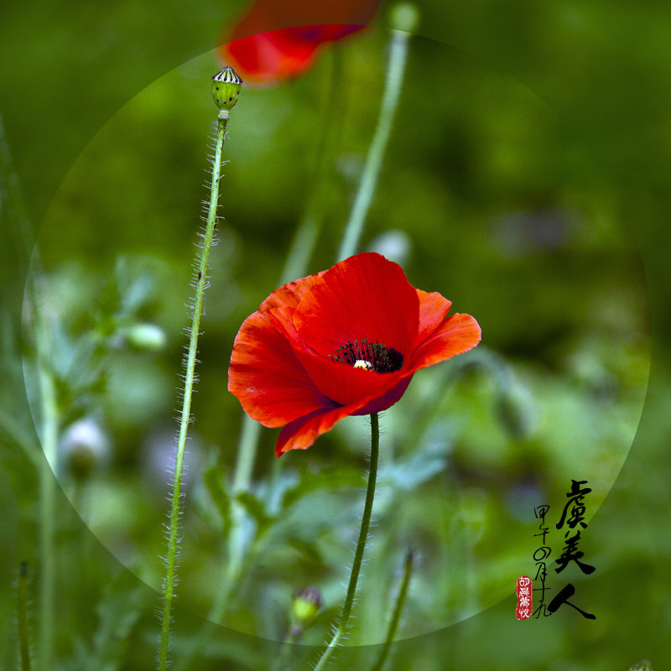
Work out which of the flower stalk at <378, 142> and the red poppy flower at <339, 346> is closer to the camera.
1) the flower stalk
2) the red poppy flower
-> 2
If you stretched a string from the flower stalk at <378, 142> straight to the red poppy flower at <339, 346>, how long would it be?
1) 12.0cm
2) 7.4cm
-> 1
